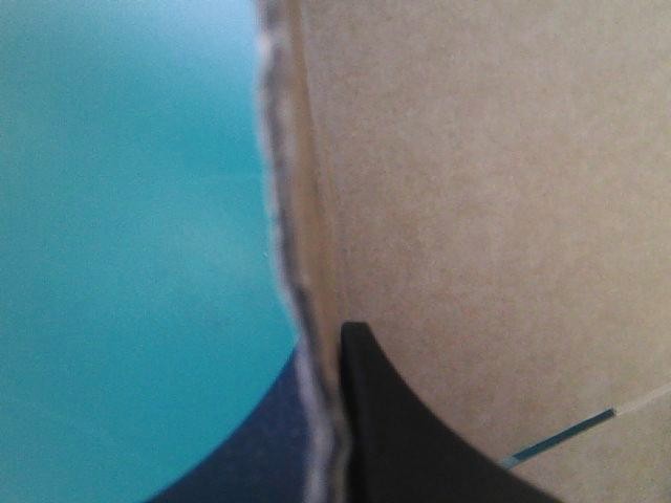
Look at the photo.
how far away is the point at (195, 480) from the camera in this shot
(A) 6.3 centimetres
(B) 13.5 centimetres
(A)
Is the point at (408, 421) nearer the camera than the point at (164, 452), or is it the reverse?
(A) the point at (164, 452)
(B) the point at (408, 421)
(B)
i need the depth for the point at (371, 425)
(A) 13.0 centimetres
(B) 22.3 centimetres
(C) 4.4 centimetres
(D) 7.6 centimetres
(D)
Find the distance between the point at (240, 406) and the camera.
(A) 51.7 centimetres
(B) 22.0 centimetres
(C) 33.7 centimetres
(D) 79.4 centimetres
(C)
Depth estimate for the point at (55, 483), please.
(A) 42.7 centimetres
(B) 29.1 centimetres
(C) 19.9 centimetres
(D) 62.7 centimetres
(A)
